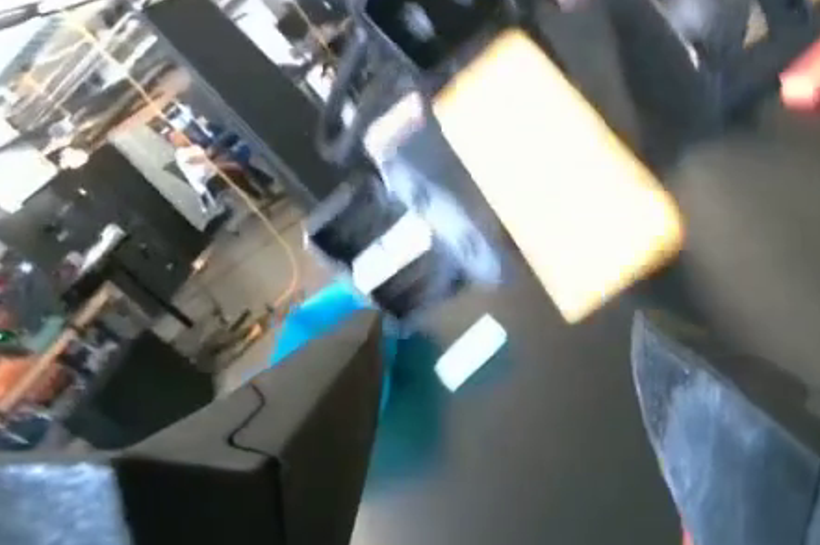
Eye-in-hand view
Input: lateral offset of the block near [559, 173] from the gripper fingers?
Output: 1.1 centimeters right
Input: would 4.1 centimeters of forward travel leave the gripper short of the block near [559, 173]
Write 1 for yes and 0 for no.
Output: 0
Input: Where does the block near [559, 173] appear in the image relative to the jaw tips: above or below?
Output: above
